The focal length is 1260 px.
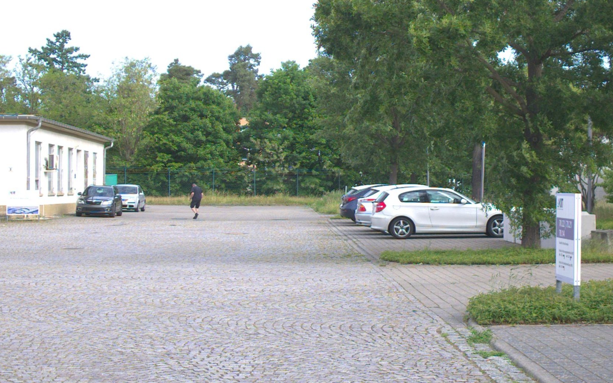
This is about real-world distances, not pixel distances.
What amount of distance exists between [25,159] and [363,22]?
31614mm

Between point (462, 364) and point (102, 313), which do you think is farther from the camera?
point (102, 313)

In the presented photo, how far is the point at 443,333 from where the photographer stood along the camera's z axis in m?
12.6

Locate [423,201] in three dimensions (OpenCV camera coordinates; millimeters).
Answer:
(3184, 279, 34243)

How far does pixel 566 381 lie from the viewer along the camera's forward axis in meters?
9.46

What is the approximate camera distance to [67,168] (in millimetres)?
58596

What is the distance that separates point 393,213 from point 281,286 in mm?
16169

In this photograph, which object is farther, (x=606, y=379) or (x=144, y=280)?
(x=144, y=280)

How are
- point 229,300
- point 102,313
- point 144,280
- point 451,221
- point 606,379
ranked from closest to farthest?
point 606,379, point 102,313, point 229,300, point 144,280, point 451,221

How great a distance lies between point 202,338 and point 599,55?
17.2 metres

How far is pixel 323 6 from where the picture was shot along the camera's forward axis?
934 inches

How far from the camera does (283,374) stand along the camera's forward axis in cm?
1002

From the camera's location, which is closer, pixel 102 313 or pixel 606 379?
pixel 606 379

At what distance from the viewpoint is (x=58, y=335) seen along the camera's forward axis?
12464mm

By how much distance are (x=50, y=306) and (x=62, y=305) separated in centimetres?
29

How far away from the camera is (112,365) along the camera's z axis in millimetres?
10573

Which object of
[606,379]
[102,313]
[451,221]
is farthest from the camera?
[451,221]

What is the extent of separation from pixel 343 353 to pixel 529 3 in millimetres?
12360

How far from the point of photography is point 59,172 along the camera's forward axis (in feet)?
185

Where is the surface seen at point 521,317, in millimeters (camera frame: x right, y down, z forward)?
(2242, 1304, 13152)

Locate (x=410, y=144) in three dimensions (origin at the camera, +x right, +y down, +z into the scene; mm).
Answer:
(4395, -1987, 53322)

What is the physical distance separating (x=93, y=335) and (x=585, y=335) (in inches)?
190

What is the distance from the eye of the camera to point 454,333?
41.0 ft
